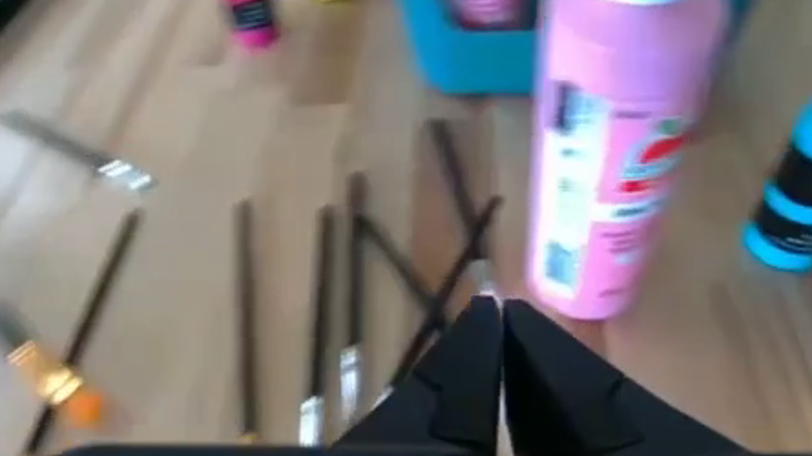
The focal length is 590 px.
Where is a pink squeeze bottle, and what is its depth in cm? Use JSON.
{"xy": [615, 119], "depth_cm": 17.0}
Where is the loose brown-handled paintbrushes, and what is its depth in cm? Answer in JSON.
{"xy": [322, 301], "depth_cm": 26.6}
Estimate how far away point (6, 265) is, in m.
0.294
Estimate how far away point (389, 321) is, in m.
0.260
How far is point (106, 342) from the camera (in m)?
0.262
